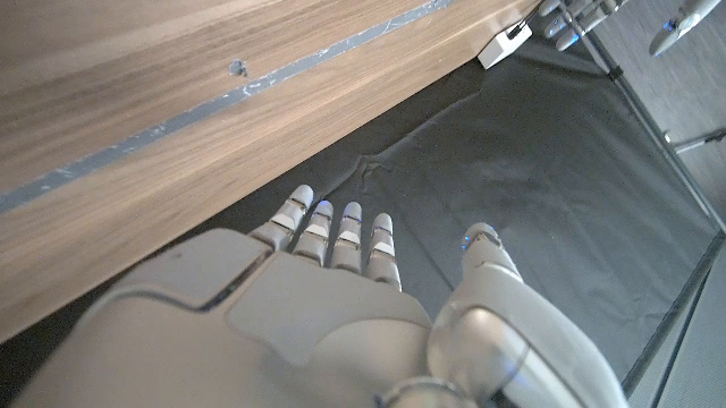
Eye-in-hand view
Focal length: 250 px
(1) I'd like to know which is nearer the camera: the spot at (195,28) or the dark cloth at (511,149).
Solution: the spot at (195,28)
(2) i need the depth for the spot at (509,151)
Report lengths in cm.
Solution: 64.5 cm
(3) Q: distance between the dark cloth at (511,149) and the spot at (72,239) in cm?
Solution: 79.3 cm
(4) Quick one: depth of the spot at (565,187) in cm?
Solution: 65.5 cm
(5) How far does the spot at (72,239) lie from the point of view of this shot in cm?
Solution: 25.2 cm
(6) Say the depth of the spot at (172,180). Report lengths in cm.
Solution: 27.9 cm
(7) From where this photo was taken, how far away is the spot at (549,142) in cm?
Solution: 67.7 cm
